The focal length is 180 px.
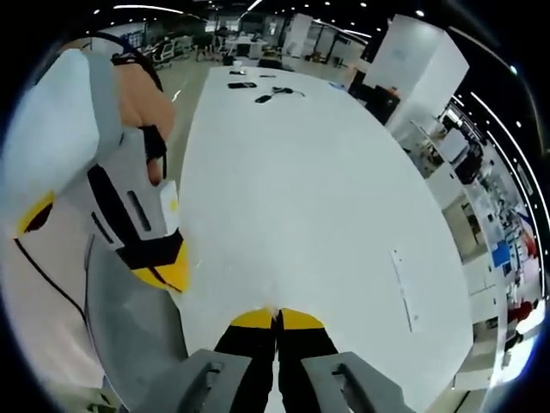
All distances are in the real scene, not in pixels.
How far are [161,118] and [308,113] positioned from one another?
0.865m

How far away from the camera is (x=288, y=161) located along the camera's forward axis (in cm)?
55.0

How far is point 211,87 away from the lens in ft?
2.513

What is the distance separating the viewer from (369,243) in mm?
466

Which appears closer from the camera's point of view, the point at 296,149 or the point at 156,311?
the point at 156,311

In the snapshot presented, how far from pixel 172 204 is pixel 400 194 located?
801 millimetres

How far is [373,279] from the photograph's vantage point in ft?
1.355

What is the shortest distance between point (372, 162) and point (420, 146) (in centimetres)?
252.7

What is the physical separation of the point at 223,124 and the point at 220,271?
20.83 inches

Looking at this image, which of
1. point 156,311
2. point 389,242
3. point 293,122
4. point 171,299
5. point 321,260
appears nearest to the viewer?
point 156,311

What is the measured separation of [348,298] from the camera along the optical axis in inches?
14.80

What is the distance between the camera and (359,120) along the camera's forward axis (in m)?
0.905

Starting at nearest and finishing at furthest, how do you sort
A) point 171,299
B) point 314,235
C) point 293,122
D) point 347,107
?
1. point 171,299
2. point 314,235
3. point 293,122
4. point 347,107

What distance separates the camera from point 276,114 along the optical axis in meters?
0.695

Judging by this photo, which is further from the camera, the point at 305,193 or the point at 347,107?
the point at 347,107

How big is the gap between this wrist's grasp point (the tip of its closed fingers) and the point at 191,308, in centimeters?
27.1

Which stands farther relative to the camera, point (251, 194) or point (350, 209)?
point (350, 209)

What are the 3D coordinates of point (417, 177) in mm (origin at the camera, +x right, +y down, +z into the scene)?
(786, -239, 765)

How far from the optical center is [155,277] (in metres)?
0.110

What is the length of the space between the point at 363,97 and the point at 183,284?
2872 mm

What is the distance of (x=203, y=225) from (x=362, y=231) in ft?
1.391

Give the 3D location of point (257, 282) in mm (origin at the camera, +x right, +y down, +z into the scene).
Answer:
(-38, 127, 355)

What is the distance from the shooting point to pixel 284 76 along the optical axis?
1.089 metres

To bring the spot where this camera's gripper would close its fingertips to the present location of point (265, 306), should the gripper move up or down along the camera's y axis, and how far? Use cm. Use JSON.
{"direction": "down", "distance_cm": 11.7}

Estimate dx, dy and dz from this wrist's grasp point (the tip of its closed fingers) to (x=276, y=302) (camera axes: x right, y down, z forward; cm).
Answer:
(-1.1, 11.1, 21.5)

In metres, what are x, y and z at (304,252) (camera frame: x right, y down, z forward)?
(0.066, 0.074, 0.411)

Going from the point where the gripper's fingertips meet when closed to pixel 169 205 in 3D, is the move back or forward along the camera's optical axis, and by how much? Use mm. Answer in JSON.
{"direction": "back", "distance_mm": 40}
